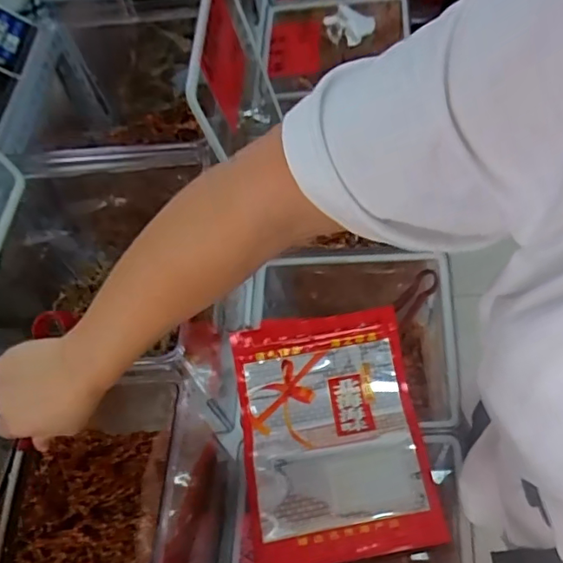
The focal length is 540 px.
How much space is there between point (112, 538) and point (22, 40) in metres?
0.727

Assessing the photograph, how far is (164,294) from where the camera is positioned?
38.3 cm

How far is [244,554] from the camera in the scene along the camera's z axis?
611 mm

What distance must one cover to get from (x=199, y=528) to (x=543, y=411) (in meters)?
0.525

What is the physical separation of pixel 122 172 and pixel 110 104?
0.467 metres

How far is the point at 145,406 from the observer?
759 millimetres

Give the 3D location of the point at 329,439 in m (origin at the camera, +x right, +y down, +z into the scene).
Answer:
(0.066, 0.219, 0.700)

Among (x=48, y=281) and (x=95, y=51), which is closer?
(x=95, y=51)

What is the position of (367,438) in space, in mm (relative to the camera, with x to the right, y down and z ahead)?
(117, 216, 691)

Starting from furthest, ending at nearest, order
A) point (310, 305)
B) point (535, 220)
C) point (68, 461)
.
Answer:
point (310, 305), point (68, 461), point (535, 220)

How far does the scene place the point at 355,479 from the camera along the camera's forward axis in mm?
622

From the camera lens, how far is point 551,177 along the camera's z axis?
25.2 cm

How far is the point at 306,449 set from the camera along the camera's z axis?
682 millimetres

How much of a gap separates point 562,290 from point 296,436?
0.469 metres

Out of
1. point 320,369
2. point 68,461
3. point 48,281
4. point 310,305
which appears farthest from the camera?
point 48,281

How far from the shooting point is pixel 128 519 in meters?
0.560

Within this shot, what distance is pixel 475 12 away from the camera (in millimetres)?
255

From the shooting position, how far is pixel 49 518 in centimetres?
55.6

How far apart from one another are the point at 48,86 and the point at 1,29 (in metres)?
0.081

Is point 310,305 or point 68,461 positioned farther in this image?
point 310,305

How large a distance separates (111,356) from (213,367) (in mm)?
384

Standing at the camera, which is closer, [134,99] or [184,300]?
[184,300]

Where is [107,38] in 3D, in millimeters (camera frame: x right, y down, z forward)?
(-295, -405, 1117)
